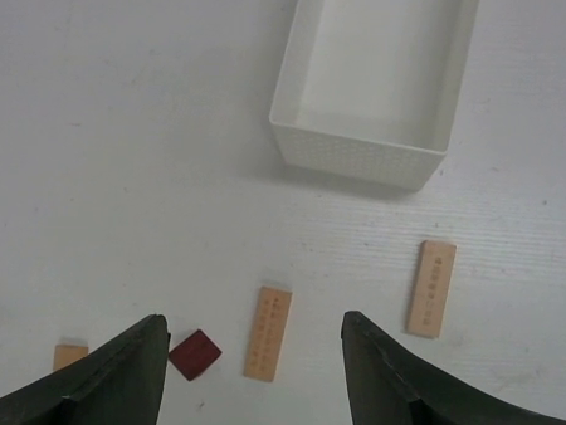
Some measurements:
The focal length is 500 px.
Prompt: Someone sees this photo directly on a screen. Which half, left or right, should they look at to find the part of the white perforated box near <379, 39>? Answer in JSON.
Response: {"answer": "right"}

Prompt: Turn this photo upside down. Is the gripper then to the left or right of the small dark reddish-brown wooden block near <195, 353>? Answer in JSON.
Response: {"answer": "left"}

